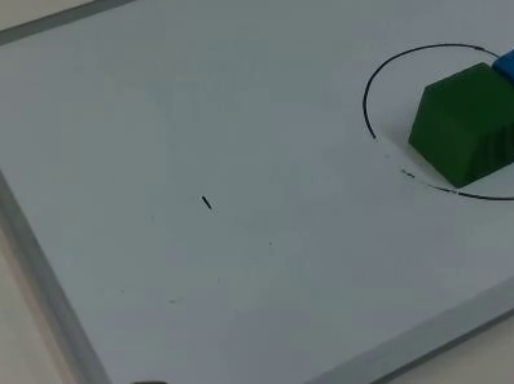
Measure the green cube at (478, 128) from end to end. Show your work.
Real size: about 7.3 cm
Edge pixels: (430, 85), (512, 160)
Size in pixels = sqrt((512 - 430)^2 + (160 - 85)^2) = 111 px
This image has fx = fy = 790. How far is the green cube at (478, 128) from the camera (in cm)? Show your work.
Depth = focal length * real size / size in pixels = 790 * 7.3 / 111 = 52.0 cm
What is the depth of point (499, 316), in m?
0.448
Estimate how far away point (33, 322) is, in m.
0.456
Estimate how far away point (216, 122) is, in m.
0.558
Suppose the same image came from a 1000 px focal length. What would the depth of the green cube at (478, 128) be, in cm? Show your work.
Depth = focal length * real size / size in pixels = 1000 * 7.3 / 111 = 65.8 cm
